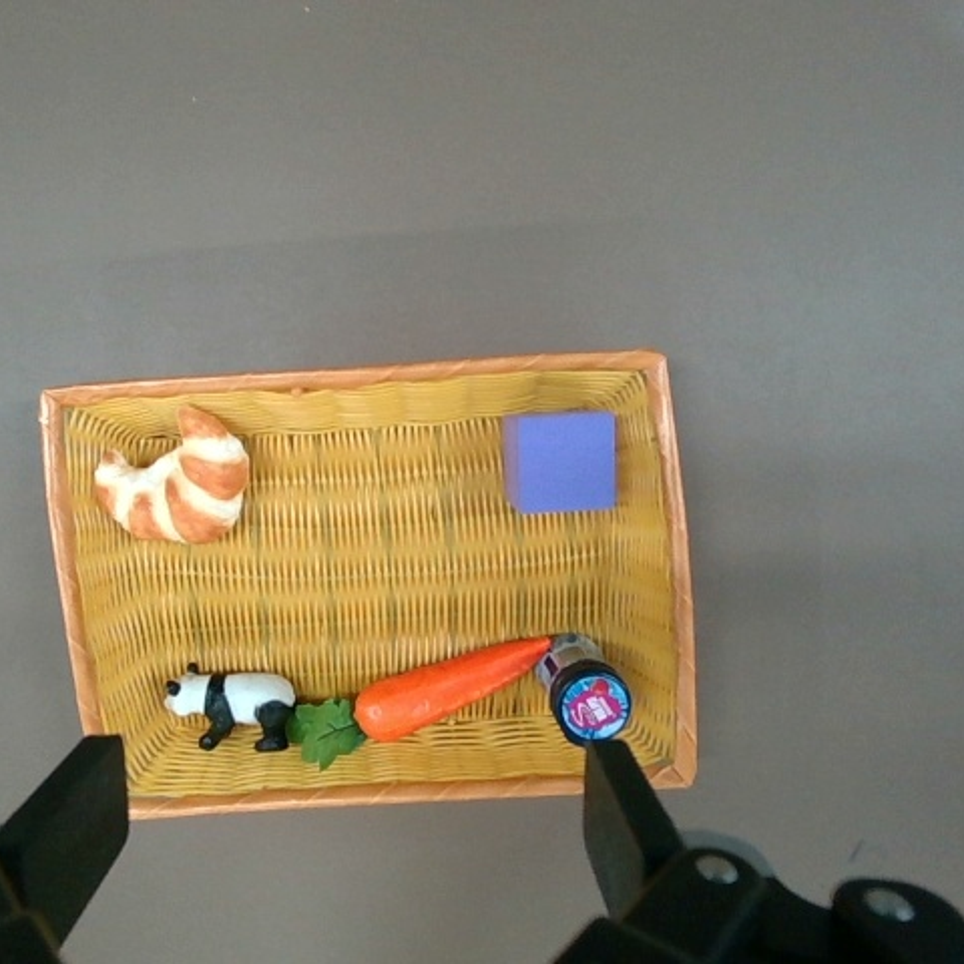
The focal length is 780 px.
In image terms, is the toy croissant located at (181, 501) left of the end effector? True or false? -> true
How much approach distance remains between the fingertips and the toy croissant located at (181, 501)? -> 342 millimeters
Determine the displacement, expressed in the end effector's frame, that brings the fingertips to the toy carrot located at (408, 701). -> 13 millimeters right, 114 millimeters down and 358 millimeters forward
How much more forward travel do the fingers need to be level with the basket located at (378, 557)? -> 389 millimeters
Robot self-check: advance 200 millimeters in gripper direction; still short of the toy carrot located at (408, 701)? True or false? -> true
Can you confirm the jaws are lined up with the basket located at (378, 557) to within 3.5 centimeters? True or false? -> true
